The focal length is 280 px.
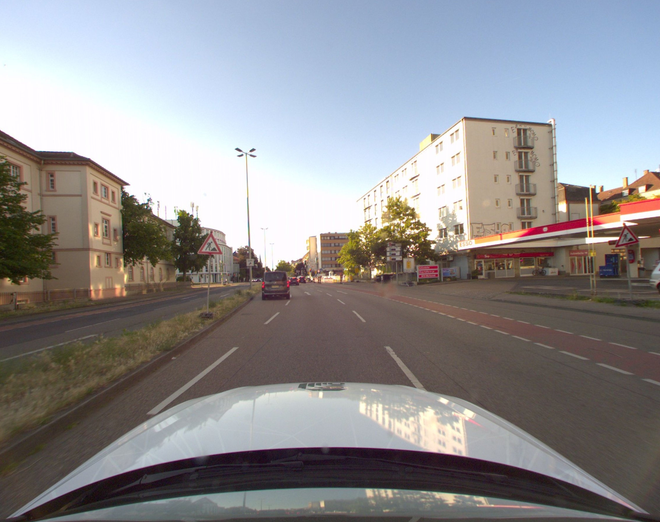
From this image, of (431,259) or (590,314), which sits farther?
(431,259)

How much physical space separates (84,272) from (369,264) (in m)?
40.9

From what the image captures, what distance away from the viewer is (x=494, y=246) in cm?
3264

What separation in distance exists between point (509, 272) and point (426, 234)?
1048 centimetres

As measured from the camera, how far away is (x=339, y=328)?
26.4ft

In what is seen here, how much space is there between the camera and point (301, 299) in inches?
705

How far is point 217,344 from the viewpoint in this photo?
6.34 meters

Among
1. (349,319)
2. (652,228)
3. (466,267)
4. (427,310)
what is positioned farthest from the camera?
(466,267)

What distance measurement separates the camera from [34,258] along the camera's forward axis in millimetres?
19435

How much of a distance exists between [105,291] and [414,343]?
32.3m

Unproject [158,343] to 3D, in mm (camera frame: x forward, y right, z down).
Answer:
(5627, -3539, 1680)

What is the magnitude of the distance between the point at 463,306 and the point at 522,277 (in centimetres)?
2567

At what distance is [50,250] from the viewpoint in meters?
24.7

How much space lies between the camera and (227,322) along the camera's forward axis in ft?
30.4

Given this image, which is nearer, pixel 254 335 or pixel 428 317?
pixel 254 335

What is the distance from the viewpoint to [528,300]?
13766mm

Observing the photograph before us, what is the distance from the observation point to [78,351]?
429 centimetres

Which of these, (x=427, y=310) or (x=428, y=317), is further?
(x=427, y=310)

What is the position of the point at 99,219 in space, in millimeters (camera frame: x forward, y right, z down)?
(27427, -22918, -4071)

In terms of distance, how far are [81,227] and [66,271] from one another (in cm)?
420

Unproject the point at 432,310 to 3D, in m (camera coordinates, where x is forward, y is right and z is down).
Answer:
(11.45, 4.06, 1.98)

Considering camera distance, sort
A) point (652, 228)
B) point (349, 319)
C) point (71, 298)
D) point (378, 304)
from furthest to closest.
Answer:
point (71, 298) > point (652, 228) > point (378, 304) > point (349, 319)

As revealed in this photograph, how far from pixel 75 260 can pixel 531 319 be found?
33699 mm
